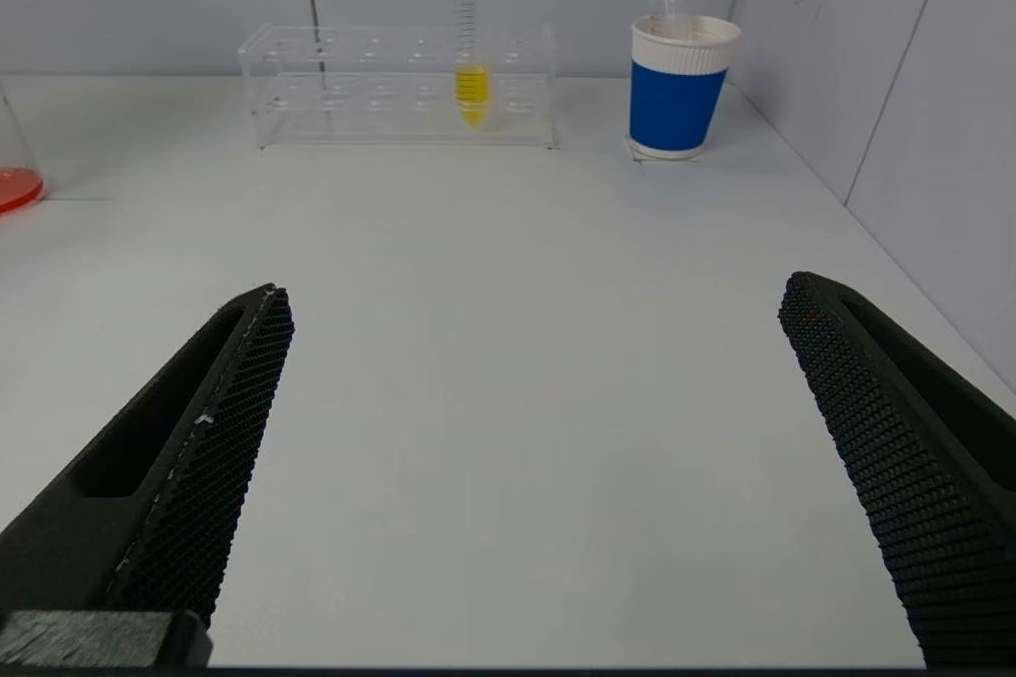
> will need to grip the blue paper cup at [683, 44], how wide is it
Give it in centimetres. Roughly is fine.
Somewhere near 6 cm.
